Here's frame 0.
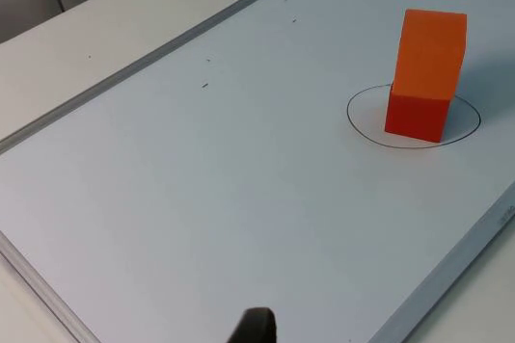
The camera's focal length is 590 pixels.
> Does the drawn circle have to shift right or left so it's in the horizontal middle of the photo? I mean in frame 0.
Left
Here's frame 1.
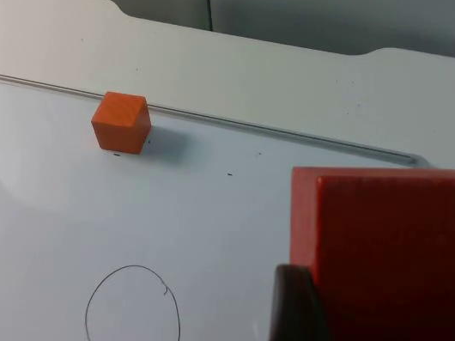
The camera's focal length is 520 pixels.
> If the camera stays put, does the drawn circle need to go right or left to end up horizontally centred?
Right
